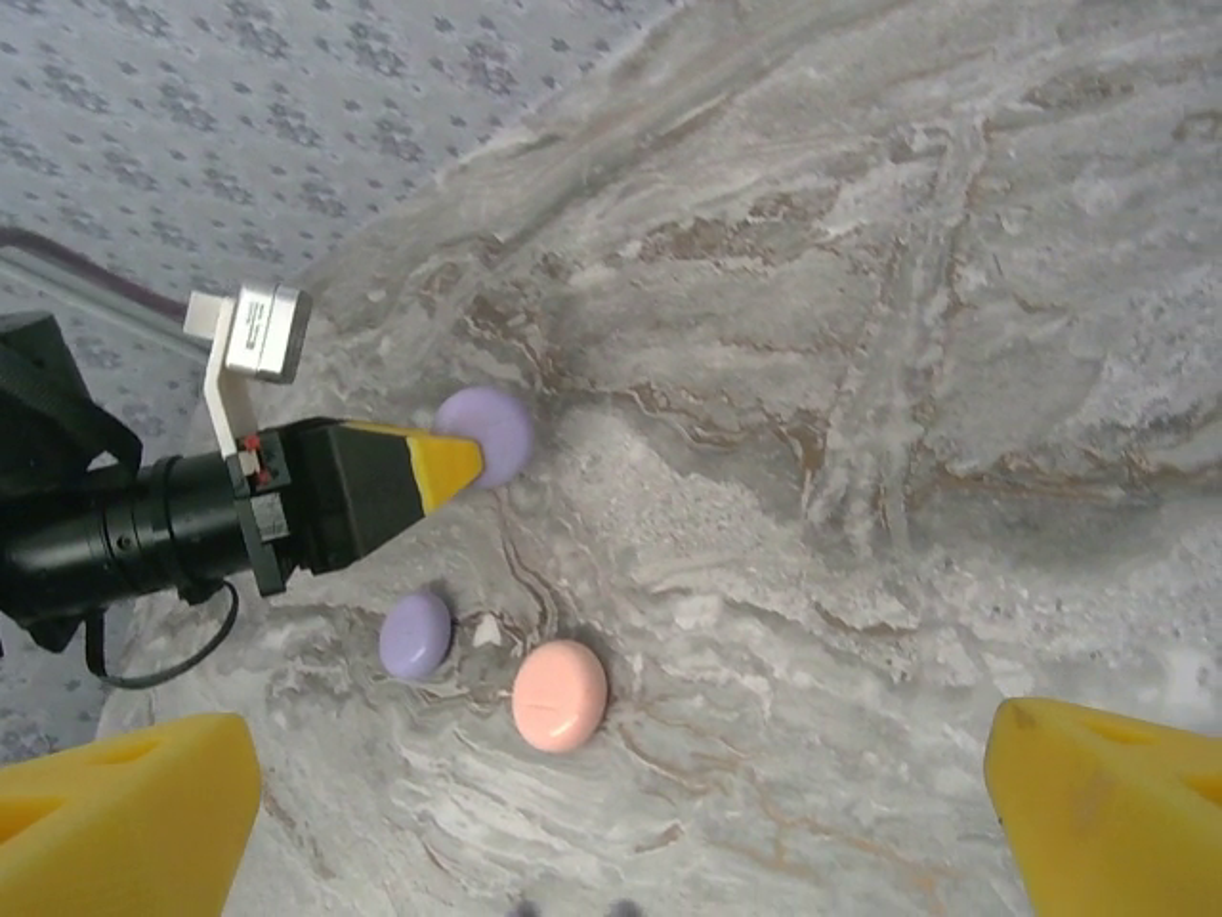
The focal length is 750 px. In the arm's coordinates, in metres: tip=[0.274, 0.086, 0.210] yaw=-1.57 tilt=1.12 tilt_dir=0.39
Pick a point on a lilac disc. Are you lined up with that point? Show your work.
Lilac disc: pixel (485, 415)
Where the gripper would land if it went straight down: (1012, 825)
Gap right in the image ≈ -0.163 m
Gap up in the image ≈ 0.174 m
Image right, in the arm's axes = (cos(yaw), sin(yaw)) = (cos(-1.57), sin(-1.57)) = (0.001, -1.000)
Image up, in the arm's axes = (-sin(yaw), cos(yaw)) = (1.000, 0.001)
Move = gap right × image right + gap up × image up = -0.163 × (0.001, -1.000) + 0.174 × (1.000, 0.001) = (0.174, 0.163) m
Target = tip + move = (0.274, 0.086) + (0.174, 0.163) = (0.448, 0.249) m
Distance to move = √(0.174² + 0.163²) = 0.238 m
Lined up (within 0.02 m)? 0.238 ≥ 0.02, so no
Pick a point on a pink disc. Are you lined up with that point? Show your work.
Pink disc: pixel (562, 679)
Where the gripper would land if it went straight down: (1012, 825)
Gap right in the image ≈ -0.166 m
Gap up in the image ≈ 0.066 m
Image right, in the arm's axes = (cos(yaw), sin(yaw)) = (cos(-1.57), sin(-1.57)) = (0.001, -1.000)
Image up, in the arm's axes = (-sin(yaw), cos(yaw)) = (1.000, 0.001)
Move = gap right × image right + gap up × image up = -0.166 × (0.001, -1.000) + 0.066 × (1.000, 0.001) = (0.066, 0.166) m
Target = tip + move = (0.274, 0.086) + (0.066, 0.166) = (0.340, 0.252) m
Distance to move = √(0.066² + 0.166²) = 0.179 m
Lined up (within 0.02 m)? 0.179 ≥ 0.02, so no
